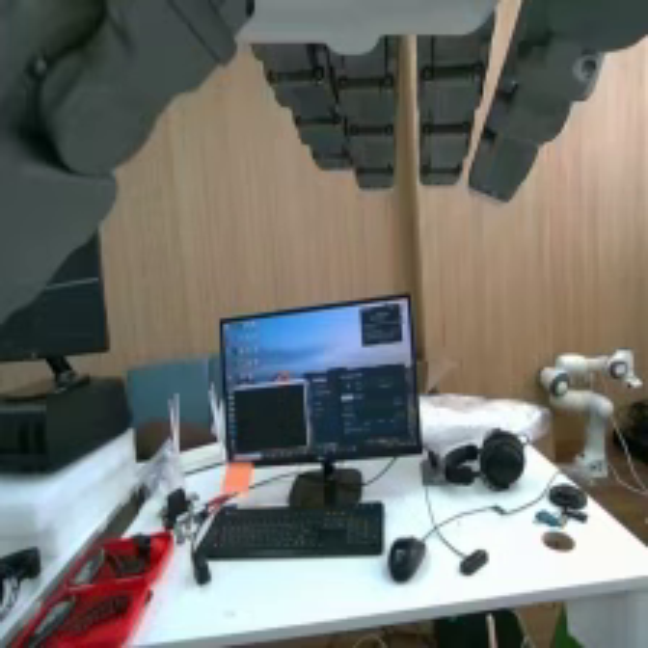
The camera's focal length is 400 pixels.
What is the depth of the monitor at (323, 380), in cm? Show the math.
Actual size ≈ 53.1 cm
Endpoints: (223, 387), (413, 374)
Size in pixels = sqrt((413 - 223)^2 + (387 - 374)^2) = 190 px
Distance from the camera = focal length * actual size / size in pixels = 400 * 53.1 / 190 = 111.8 cm
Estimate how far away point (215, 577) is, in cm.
85.4
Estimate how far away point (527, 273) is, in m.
2.590
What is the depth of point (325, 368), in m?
1.084
